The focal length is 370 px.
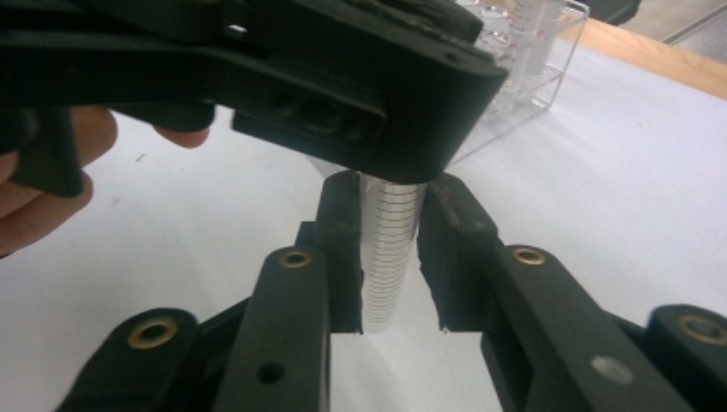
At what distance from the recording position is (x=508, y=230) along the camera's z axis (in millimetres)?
212

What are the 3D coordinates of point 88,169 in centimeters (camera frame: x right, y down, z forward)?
(-19.4, -2.6, 26.1)

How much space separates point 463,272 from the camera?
7.7cm

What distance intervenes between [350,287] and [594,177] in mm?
218

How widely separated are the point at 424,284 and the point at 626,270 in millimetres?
106

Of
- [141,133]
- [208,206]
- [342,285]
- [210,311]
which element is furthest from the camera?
[141,133]

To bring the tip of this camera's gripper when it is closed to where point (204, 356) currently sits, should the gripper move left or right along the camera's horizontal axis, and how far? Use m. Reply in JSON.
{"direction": "left", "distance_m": 0.035}

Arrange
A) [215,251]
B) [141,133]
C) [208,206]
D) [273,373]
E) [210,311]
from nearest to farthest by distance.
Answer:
[273,373] < [210,311] < [215,251] < [208,206] < [141,133]

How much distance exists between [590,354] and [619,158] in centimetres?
24.5

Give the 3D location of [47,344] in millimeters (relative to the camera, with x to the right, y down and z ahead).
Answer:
(-154, 68, 181)

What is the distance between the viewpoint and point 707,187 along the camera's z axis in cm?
22.5

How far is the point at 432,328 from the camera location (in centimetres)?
17.8

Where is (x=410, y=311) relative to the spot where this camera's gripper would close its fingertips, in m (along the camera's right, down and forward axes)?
(0.015, 0.046, 0.072)

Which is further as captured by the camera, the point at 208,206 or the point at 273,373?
the point at 208,206

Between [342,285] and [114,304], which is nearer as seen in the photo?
[342,285]

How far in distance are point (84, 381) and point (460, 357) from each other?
153 mm

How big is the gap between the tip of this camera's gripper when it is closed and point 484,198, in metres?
0.133

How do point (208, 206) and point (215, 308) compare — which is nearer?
point (215, 308)

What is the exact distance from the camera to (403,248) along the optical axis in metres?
0.098

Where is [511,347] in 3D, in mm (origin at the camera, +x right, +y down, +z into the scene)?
(28, 27, 70)

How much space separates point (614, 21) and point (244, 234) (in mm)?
1929

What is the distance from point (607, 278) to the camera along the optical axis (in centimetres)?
19.0

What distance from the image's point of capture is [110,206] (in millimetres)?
237

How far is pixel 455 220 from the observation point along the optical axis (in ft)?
0.253

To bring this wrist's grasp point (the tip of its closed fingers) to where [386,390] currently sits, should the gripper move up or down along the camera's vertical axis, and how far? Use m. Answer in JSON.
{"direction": "down", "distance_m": 0.074}

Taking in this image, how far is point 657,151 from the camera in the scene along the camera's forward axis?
0.246 metres
